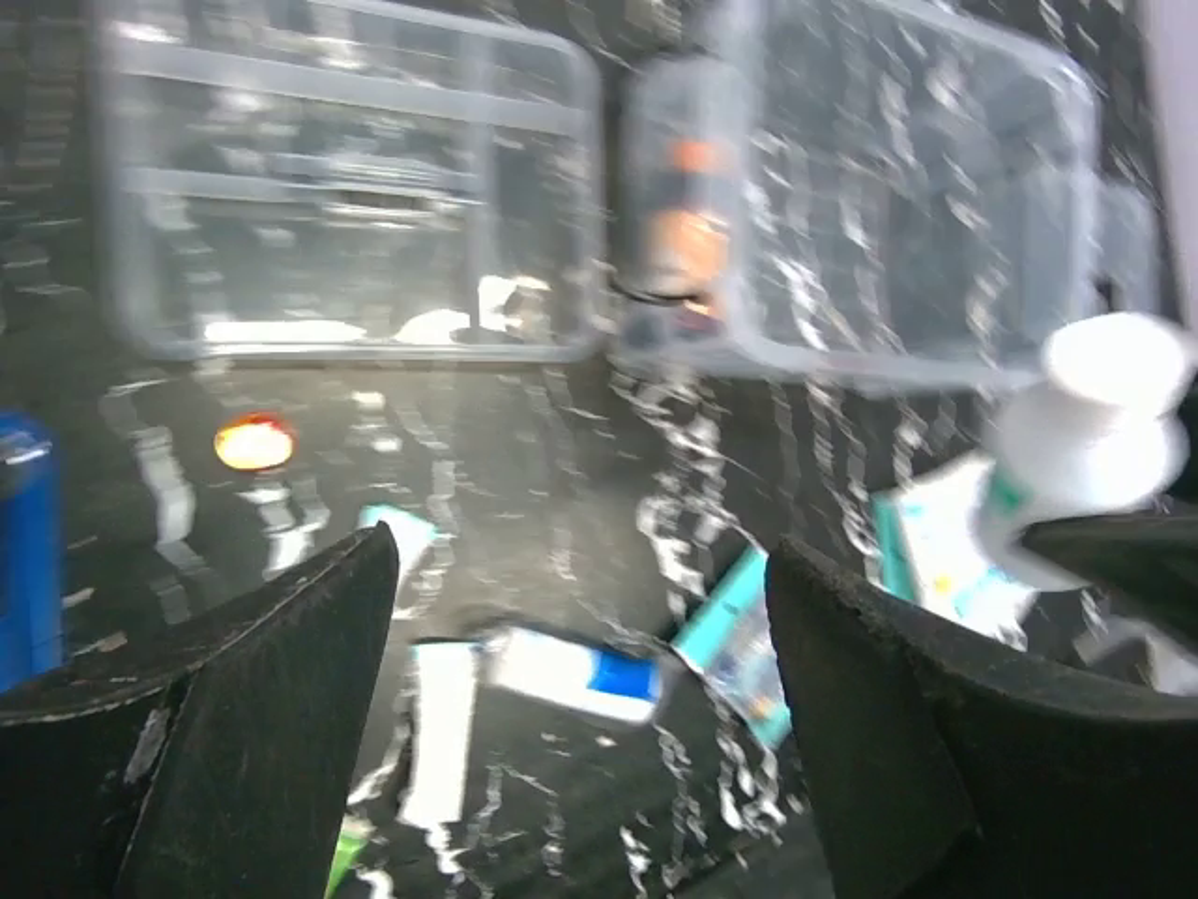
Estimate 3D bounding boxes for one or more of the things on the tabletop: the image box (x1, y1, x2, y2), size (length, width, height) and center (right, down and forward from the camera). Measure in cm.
- blue and white tube: [483, 626, 663, 725], [9.2, 3.2, 3.3], [-1.5, 11.0, 36.6] cm

